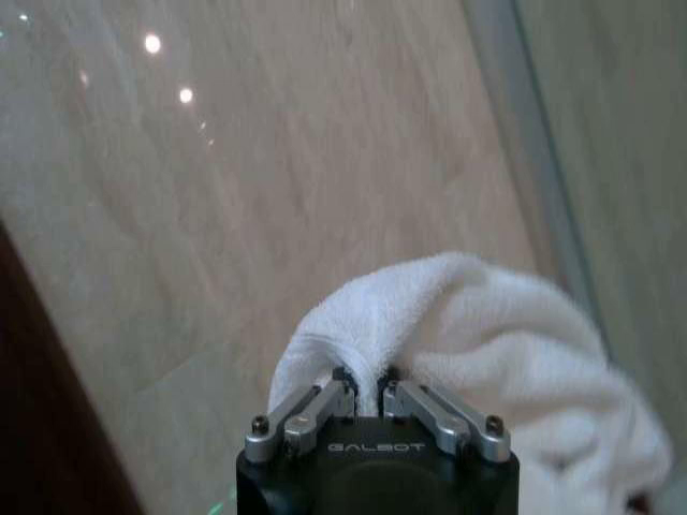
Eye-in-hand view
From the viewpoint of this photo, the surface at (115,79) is 38.2 centimeters away.
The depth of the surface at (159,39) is 38.9 centimeters.
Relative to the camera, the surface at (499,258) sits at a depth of 49.2 centimeters.
